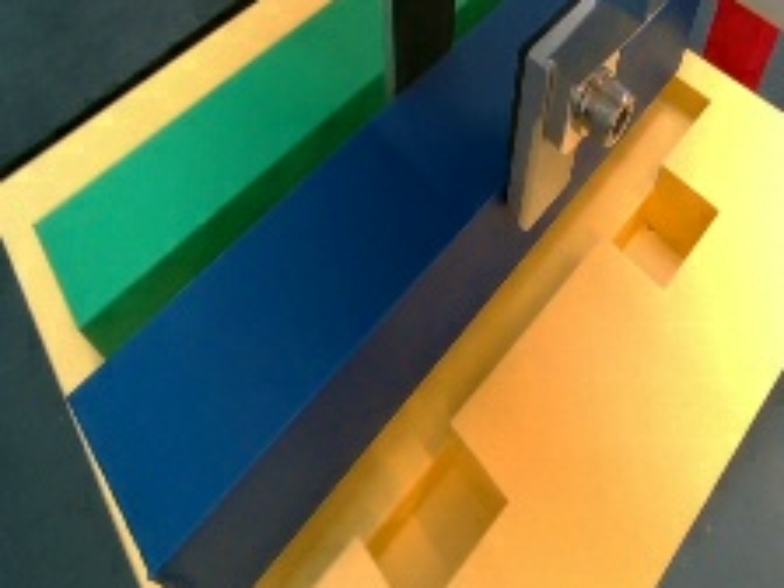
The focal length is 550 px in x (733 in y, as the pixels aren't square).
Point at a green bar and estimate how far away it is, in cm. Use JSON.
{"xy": [120, 250], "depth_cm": 15.5}
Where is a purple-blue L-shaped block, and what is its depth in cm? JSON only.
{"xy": [236, 414], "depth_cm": 10.5}
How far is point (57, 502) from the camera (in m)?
0.20
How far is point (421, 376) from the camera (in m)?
0.14
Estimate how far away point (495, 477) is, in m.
0.15
